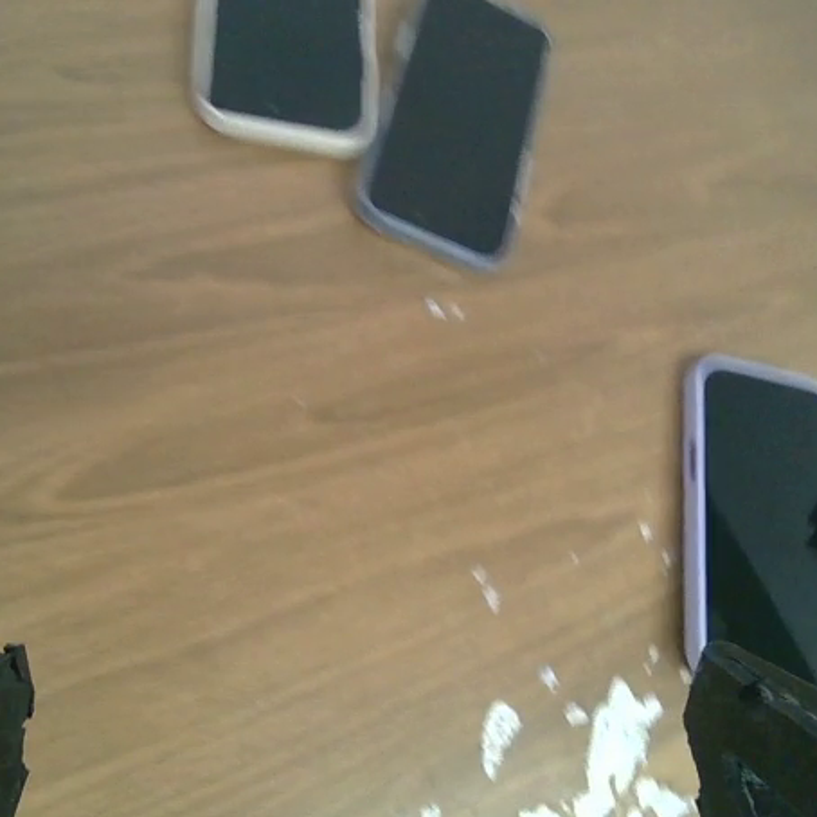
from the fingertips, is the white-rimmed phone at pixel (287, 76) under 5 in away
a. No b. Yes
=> a. No
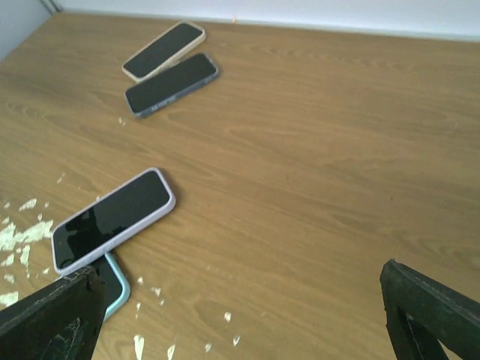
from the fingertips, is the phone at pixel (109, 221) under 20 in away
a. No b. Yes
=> b. Yes
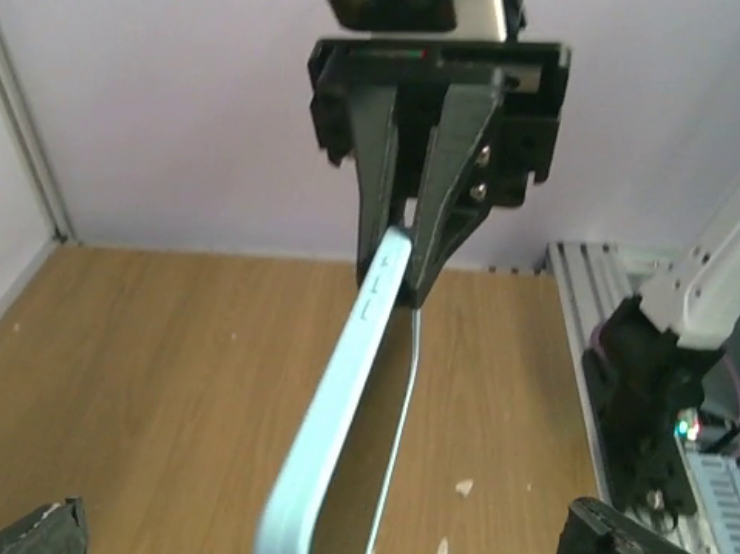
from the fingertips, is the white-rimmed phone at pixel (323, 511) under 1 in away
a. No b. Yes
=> a. No
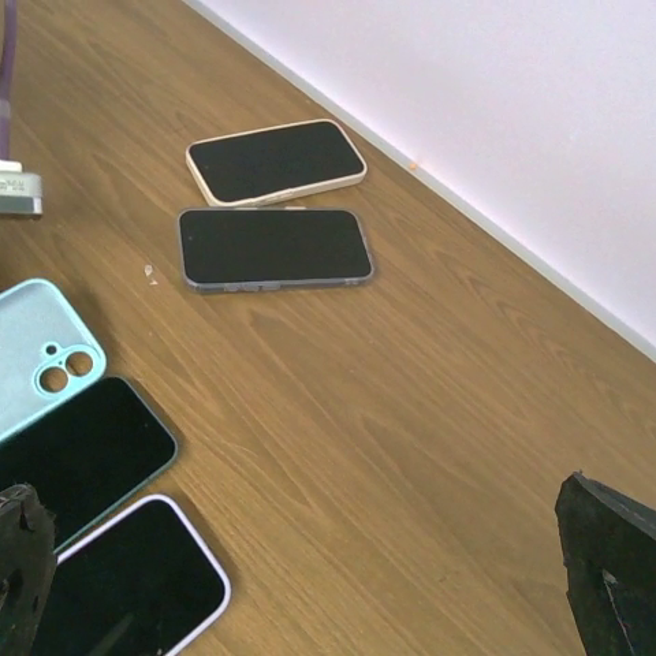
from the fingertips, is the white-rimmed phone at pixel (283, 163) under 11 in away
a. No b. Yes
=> a. No
